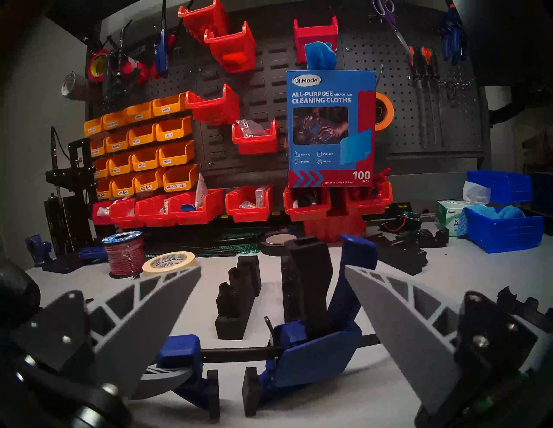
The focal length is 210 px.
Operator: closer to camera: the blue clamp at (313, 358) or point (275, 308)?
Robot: blue clamp at (313, 358)
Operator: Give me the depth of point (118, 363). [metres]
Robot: 0.053
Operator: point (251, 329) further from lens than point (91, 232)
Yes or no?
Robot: No.
